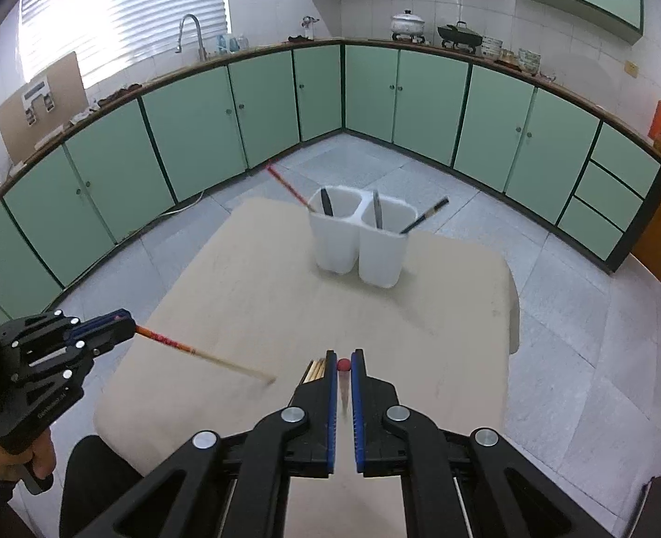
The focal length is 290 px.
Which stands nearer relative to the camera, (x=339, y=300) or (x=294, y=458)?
(x=294, y=458)

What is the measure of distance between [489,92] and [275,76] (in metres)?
1.214

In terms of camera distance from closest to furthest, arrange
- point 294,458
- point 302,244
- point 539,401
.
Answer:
point 294,458, point 302,244, point 539,401

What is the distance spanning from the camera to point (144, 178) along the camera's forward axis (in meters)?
1.238

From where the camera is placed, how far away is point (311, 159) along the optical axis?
1819mm

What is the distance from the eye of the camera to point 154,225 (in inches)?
57.19

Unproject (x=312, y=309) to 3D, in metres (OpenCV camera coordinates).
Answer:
(-0.027, 0.061, 0.431)

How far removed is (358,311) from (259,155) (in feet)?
5.084

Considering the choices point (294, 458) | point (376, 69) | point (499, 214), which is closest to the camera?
point (294, 458)

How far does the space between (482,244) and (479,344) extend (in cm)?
102.7

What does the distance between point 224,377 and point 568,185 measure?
165.5cm

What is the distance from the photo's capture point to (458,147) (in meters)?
1.481

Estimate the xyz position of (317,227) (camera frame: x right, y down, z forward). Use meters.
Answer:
(-0.019, -0.060, 0.412)

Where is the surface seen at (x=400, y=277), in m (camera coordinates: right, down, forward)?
(0.116, 0.013, 0.464)

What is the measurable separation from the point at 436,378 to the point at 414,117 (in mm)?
1703

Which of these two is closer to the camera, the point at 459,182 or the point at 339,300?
the point at 339,300

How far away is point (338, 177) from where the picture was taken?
1.636 meters

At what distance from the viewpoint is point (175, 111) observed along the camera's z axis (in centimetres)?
114.7

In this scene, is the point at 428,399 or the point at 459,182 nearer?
the point at 428,399

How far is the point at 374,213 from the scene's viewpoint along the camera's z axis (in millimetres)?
408

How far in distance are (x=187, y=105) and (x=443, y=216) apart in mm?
1456

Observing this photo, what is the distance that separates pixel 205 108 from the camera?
1.246 metres

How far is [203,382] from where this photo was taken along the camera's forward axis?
355 mm
